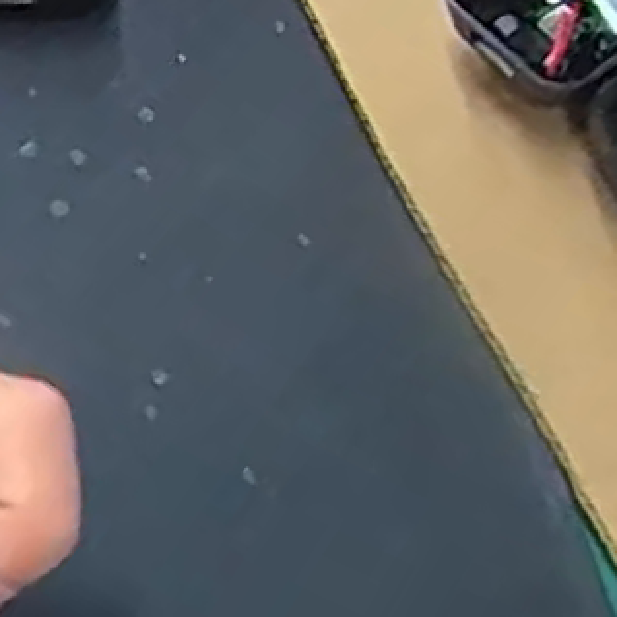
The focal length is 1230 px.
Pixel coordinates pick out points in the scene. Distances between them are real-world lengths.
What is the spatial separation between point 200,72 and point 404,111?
49 millimetres

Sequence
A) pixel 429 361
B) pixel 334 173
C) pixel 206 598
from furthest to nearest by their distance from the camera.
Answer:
pixel 334 173 > pixel 429 361 > pixel 206 598

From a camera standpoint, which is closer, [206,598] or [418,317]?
[206,598]

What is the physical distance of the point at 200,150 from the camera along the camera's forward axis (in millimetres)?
278

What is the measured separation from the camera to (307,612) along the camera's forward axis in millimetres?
225

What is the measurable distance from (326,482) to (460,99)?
0.330 feet

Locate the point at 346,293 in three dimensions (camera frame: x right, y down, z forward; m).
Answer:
(0.008, -0.003, 0.257)

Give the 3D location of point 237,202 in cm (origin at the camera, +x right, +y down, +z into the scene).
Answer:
(-1.6, -2.3, 27.0)

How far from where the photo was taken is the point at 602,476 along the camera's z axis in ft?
0.784

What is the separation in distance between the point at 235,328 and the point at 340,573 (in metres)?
0.054

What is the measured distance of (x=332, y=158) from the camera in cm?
27.5

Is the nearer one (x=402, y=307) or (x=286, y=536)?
(x=286, y=536)

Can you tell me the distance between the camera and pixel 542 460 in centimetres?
24.0

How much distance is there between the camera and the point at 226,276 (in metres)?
0.259

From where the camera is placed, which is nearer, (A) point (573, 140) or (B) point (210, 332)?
(B) point (210, 332)

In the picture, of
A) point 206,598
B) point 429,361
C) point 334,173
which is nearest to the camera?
point 206,598

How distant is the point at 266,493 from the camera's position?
9.28 inches

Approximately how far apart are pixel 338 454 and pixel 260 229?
0.055 metres

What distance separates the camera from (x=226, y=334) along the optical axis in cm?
25.3

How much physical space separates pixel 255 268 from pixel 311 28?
7.0cm

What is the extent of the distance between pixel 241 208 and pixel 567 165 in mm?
73

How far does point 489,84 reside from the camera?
0.937 ft

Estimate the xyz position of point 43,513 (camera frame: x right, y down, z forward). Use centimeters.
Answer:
(-3.5, 2.7, 16.6)
